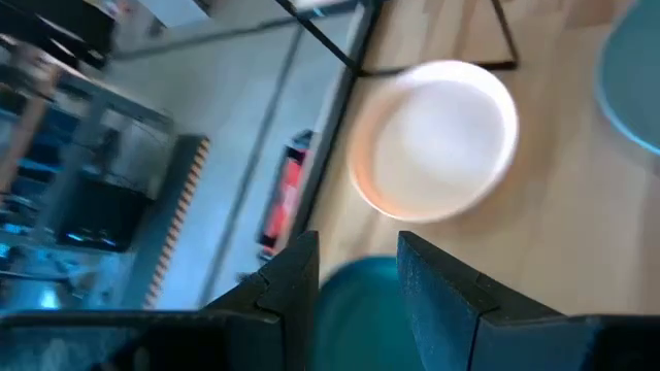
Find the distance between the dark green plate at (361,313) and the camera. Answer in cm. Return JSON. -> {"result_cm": 36.8}
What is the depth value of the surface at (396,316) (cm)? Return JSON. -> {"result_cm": 34.4}
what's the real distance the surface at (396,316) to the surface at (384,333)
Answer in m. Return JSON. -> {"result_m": 0.022}
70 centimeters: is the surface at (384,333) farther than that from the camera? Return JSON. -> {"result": false}
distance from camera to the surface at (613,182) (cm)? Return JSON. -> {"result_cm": 27.3}
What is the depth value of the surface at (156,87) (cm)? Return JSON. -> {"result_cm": 329.5}
